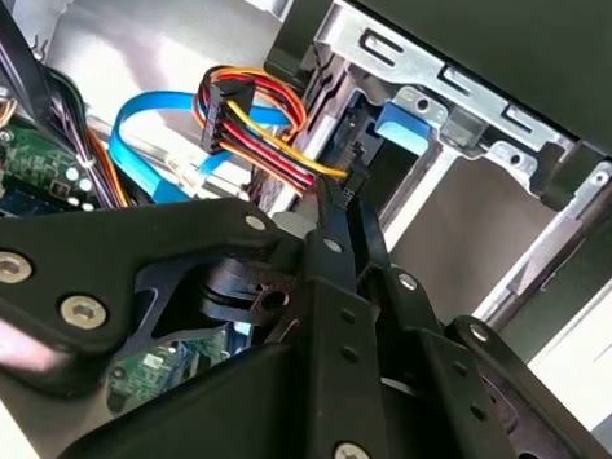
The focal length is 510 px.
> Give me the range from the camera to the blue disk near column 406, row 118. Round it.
0.16 m
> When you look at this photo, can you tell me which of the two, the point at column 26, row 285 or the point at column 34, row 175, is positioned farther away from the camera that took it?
The point at column 34, row 175
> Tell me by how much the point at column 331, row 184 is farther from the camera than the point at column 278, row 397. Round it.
0.08 m
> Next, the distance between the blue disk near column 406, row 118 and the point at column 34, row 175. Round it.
0.25 m
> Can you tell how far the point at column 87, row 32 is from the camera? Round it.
0.29 m
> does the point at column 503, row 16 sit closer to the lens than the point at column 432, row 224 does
Yes
